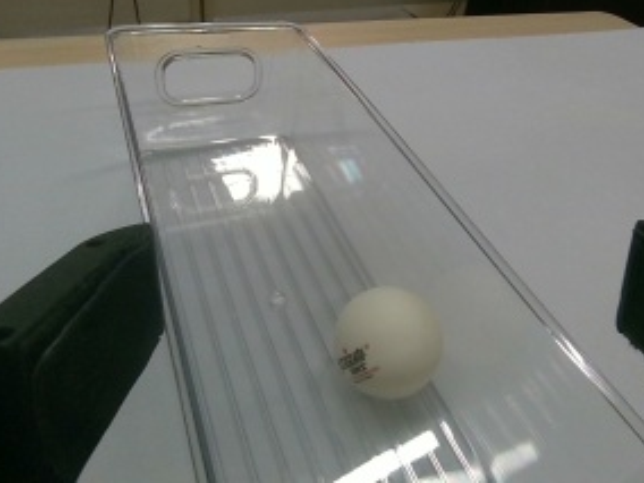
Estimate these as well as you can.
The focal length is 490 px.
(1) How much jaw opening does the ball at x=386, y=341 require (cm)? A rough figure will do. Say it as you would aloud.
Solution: four centimetres
